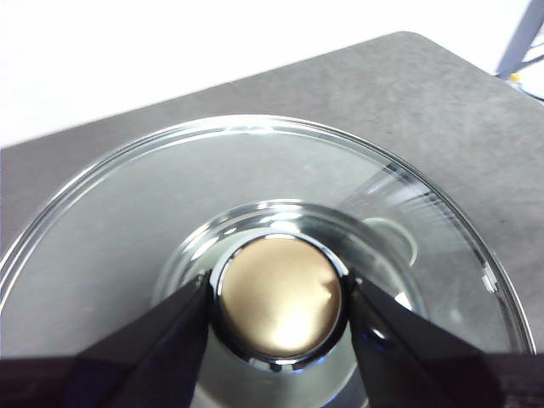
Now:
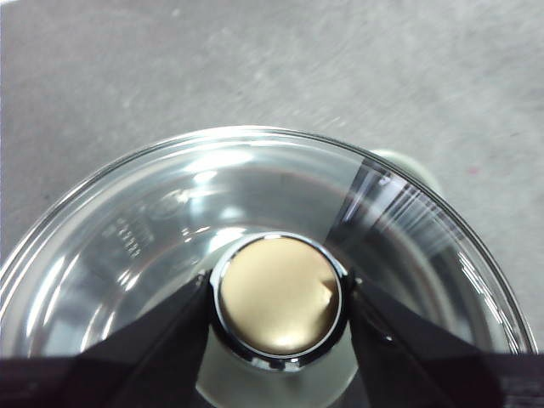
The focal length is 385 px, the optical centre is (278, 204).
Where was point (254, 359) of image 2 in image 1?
moved
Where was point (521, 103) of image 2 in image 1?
[510, 198]
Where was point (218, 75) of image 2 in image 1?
[279, 163]
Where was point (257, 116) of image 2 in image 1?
[304, 192]
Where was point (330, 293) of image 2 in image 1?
moved
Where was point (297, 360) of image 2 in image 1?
moved
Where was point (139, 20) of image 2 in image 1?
hidden
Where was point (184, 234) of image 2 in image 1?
hidden
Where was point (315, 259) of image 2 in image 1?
moved
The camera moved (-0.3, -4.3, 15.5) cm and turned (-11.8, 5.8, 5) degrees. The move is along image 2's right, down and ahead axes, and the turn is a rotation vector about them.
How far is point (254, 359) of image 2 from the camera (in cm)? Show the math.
Match in image 1: it moved, so can't triangulate
Estimated depth ≈ 10.7 cm
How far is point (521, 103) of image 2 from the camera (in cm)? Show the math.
Match in image 1: (510, 198)
Lens distortion: small
With the camera's turn undone = (510, 198) rotated by (11.8, -5.8, -5) degrees = (461, 102)
Shift in x = 461 − 521 = -60 px
Pixels from centre = 461 − 278 = 183 px
Depth = (focal length × move right − pixels from centre × move ahead) / shift = (385 × (-0.3) − 183 × 15.5) / (-60) = (-115.5 − 2836.5) / (-60) = -2952 / (-60) = 49.2 cm
